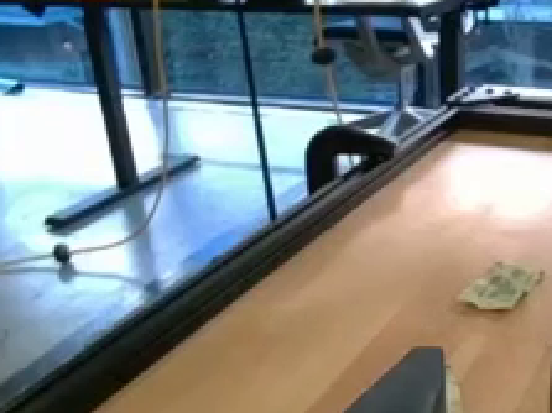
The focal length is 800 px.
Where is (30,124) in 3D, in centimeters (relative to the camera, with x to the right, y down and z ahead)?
(-124.1, -41.8, 449.7)

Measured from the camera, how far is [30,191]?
356.4cm

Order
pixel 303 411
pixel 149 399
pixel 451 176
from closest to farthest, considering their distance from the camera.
pixel 303 411, pixel 149 399, pixel 451 176

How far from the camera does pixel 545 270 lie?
1.618ft

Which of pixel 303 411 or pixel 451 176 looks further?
pixel 451 176

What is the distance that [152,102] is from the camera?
4073mm

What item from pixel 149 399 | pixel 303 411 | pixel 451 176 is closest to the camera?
pixel 303 411

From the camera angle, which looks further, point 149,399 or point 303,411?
point 149,399

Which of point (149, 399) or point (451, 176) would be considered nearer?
point (149, 399)

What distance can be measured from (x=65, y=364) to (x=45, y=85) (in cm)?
460.3

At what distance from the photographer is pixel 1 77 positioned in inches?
193.24

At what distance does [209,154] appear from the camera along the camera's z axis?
12.323ft

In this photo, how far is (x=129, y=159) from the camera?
10.853ft

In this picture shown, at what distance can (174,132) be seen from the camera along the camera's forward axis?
4028mm

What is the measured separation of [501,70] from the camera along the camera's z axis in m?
3.340

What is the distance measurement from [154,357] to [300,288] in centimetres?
10.4

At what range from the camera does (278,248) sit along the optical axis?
55.2 centimetres

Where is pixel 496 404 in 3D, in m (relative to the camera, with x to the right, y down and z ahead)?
(0.106, 0.096, 0.373)

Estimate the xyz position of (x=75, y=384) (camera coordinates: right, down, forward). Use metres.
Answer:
(-0.097, 0.089, 0.416)

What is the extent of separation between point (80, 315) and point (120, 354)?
2.137 m

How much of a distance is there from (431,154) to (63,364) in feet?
1.358

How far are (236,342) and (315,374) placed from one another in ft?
0.194

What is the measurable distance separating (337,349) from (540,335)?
0.113 metres
